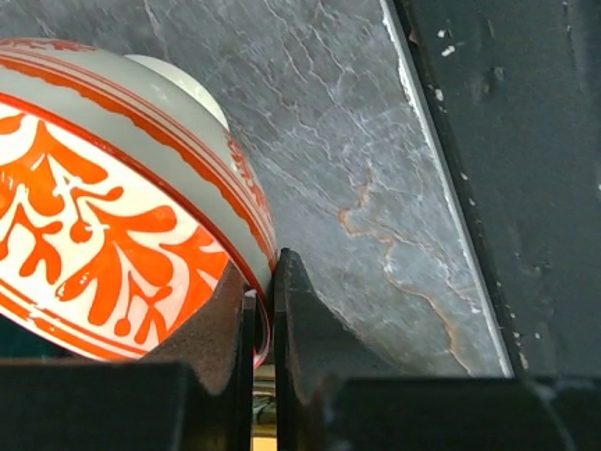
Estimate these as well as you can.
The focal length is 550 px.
How do the spot at (x=141, y=74) and the spot at (x=413, y=38) compare, which is closer to the camera?
the spot at (x=141, y=74)
The spot at (x=443, y=113) is less than 10in from camera, true? (yes/no)
yes
The spot at (x=294, y=98) is how far from the spot at (x=54, y=206)?
3.3in
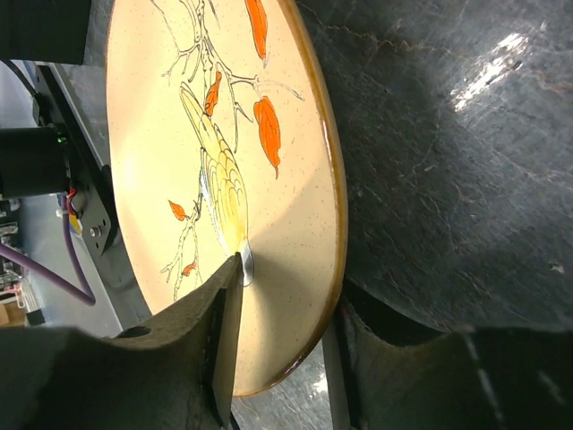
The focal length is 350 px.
How do the spot at (x=270, y=278) and the spot at (x=552, y=88) compare, which is closer to the camera?
the spot at (x=552, y=88)
The spot at (x=89, y=107) is less than 5in from camera, true? (yes/no)
no
The spot at (x=86, y=221) is how far from the spot at (x=339, y=42)?
12.1in
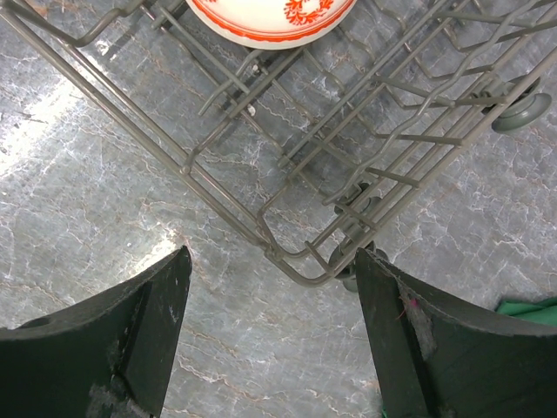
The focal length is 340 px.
The spot at (x=307, y=296) is less than 5in from camera, true? (yes/no)
no
The spot at (x=299, y=125) is how far from the spot at (x=426, y=225)?
5.5in
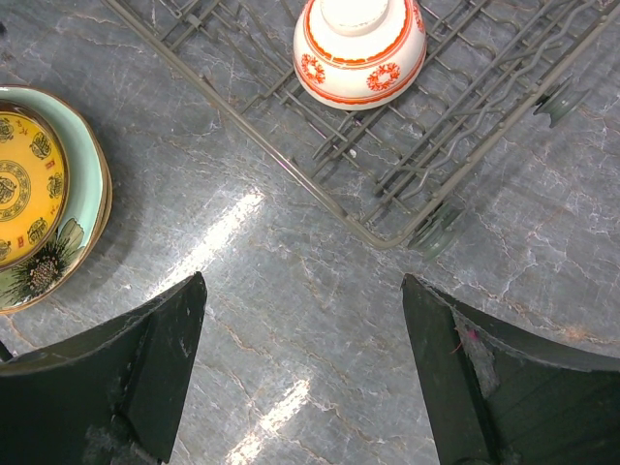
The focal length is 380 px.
The spot at (x=521, y=321) is less than 7in from camera, true? (yes/no)
no
The spot at (x=304, y=341) is how far from the spot at (x=521, y=321)?
7.0in
